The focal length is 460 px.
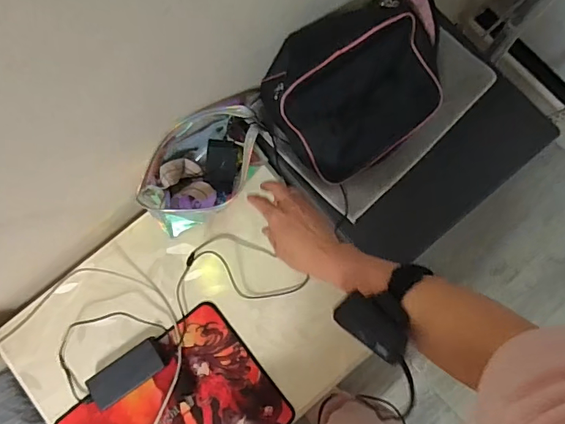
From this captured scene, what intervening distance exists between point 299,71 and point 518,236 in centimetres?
92.8

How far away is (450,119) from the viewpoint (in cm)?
75.9

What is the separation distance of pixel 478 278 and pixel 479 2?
2.463ft

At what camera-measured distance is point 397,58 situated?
64.0cm

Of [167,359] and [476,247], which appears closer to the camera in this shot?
[167,359]

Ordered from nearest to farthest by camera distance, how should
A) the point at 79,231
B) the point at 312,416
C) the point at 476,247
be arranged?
the point at 79,231
the point at 312,416
the point at 476,247

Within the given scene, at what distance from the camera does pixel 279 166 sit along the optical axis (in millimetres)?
766

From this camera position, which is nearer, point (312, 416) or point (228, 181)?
point (228, 181)

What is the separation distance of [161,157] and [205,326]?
0.918 ft

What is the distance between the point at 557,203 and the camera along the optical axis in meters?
1.335

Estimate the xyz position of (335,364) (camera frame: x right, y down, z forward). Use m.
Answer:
(0.086, 0.245, 0.744)

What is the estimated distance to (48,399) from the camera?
73.5 centimetres

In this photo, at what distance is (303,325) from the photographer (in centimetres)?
75.3

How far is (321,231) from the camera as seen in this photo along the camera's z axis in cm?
52.5

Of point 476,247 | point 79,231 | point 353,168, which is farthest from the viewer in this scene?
point 476,247

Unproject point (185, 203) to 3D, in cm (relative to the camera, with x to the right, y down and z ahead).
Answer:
(-15.2, -1.3, 72.6)

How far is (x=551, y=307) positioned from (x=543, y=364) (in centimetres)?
108.4

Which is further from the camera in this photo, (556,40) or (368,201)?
(556,40)

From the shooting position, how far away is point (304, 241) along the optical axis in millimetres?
511

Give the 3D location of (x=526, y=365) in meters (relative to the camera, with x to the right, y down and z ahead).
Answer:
(0.159, 0.100, 0.302)

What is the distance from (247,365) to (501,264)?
85.9 cm

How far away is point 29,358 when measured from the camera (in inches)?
29.52

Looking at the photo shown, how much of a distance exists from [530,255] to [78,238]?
3.668ft
